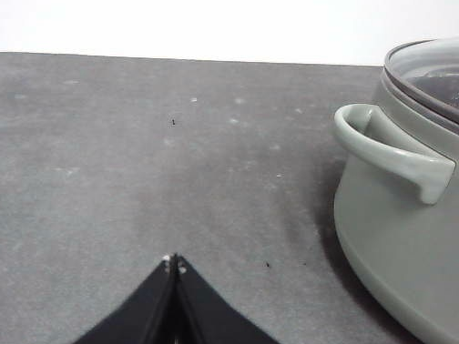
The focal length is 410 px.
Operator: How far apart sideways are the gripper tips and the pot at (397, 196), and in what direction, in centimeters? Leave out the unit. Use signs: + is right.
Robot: 12.2
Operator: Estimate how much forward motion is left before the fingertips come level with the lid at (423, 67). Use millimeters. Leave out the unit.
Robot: 193
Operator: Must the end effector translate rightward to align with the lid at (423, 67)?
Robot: yes
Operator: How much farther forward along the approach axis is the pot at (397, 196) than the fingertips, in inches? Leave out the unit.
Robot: 3.8
